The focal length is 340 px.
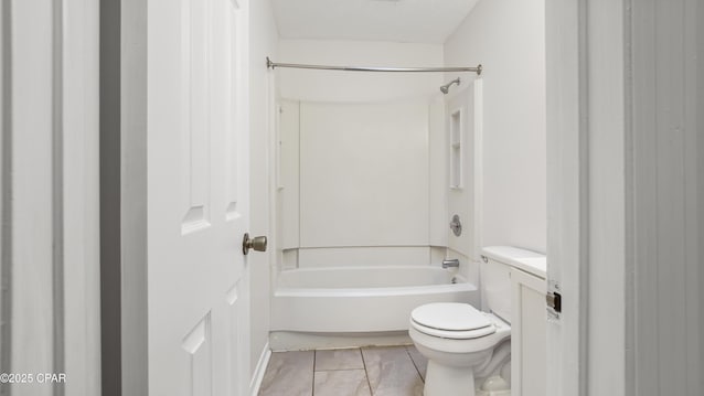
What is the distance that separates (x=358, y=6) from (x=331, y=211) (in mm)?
1639

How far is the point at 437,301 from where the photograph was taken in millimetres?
2370

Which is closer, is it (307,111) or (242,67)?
(242,67)

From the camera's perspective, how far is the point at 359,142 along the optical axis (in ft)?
10.1

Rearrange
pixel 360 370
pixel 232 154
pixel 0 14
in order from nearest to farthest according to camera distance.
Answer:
1. pixel 0 14
2. pixel 232 154
3. pixel 360 370

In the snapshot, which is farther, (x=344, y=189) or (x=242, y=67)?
(x=344, y=189)

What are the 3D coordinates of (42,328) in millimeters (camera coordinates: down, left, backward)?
(120, 286, -317)

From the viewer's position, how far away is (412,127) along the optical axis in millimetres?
3097

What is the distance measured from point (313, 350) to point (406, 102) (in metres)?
2.18

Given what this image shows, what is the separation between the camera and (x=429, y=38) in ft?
9.96

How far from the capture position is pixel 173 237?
1.74 feet

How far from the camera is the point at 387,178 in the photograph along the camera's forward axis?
10.2 feet

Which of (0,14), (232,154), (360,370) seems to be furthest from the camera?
(360,370)

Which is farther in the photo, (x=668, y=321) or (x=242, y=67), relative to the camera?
(x=242, y=67)

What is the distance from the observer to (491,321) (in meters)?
1.71

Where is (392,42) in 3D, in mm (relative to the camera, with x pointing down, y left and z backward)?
(-1416, -366, -3119)

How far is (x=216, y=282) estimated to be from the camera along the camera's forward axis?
0.76m

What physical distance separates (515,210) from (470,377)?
0.95 metres

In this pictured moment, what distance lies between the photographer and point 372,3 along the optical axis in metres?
2.49

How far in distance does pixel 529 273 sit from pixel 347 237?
1.86 m

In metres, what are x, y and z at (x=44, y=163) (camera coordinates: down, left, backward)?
(-0.03, 0.29, -0.32)

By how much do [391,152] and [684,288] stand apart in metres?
2.71

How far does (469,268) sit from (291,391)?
4.64ft
